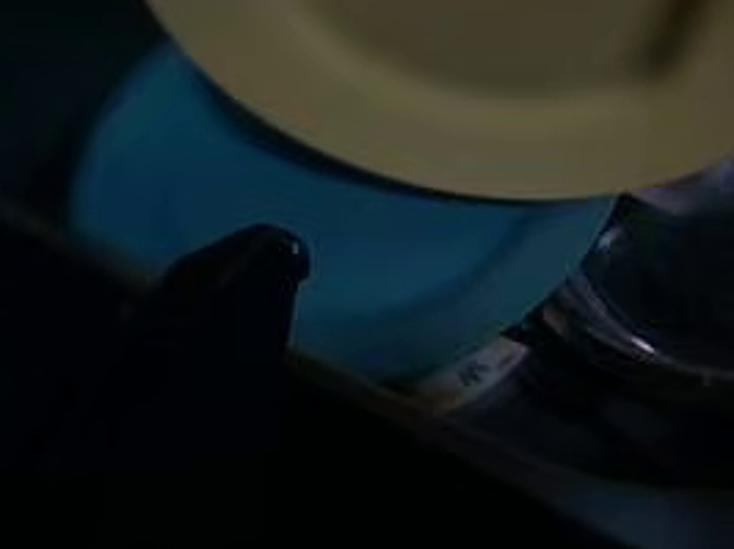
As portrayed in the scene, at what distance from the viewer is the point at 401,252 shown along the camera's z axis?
36.4cm

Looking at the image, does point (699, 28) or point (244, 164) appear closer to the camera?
point (699, 28)

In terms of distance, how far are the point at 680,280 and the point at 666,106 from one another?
8.5cm

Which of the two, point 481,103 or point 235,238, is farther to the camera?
point 481,103

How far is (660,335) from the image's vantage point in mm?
371

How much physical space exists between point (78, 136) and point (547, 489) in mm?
277

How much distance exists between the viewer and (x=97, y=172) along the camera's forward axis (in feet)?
1.27

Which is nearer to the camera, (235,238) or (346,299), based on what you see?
(235,238)

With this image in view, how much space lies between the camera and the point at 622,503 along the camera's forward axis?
0.564ft

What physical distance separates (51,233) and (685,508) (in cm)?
13.2

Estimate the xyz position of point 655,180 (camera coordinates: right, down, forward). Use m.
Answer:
(0.085, -0.027, 0.323)

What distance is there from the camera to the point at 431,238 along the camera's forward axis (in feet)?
1.20

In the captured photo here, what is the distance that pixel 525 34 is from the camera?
322 mm

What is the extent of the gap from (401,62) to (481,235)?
0.209 ft

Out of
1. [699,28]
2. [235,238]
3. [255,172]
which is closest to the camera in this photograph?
[235,238]

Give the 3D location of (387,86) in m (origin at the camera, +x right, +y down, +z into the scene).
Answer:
(0.006, -0.058, 0.346)

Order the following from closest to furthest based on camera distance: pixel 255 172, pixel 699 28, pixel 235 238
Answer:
pixel 235 238 → pixel 699 28 → pixel 255 172

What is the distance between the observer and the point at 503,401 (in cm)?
36.4

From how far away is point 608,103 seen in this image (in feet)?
1.08

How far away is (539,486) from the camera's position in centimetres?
17.4

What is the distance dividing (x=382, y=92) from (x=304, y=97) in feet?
0.08

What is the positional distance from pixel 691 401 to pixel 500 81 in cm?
12.0

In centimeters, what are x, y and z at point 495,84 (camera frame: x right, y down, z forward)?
(3.9, -5.9, 33.9)
